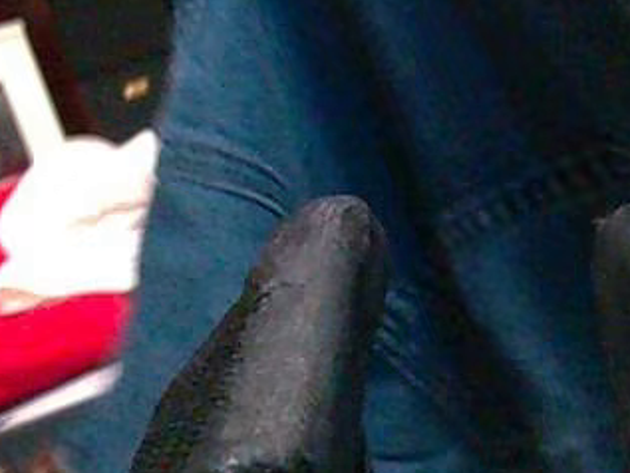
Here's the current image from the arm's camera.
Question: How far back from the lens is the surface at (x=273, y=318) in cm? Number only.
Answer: 7

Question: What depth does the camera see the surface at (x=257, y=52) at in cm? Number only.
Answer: 19

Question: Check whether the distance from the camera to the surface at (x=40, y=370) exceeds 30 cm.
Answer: Yes.

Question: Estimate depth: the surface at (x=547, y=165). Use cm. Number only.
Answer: 17

